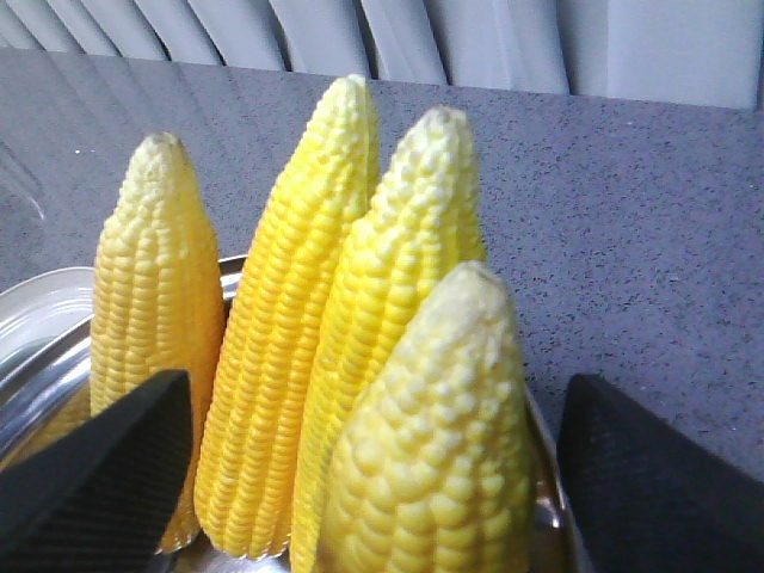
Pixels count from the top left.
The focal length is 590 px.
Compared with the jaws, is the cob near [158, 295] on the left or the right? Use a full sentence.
To grasp the cob near [158, 295], the jaws have to slide left.
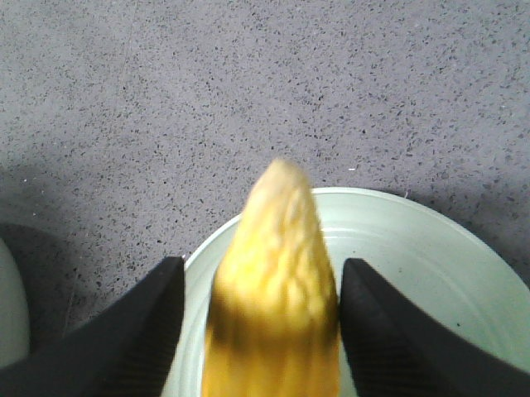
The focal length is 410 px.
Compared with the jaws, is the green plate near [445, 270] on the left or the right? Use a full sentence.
To grasp the green plate near [445, 270], the jaws have to slide right.
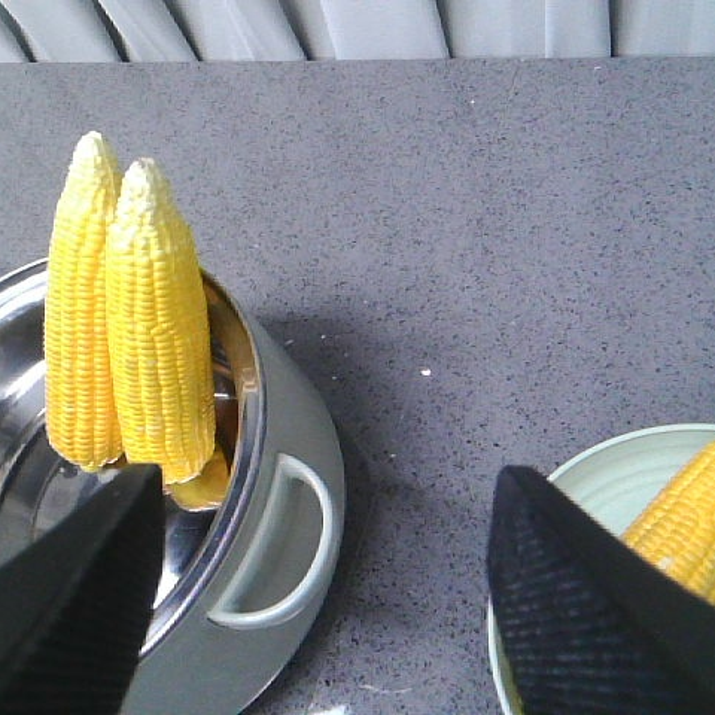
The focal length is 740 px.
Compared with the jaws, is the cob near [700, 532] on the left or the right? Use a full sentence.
To grasp the cob near [700, 532], the jaws have to slide right.
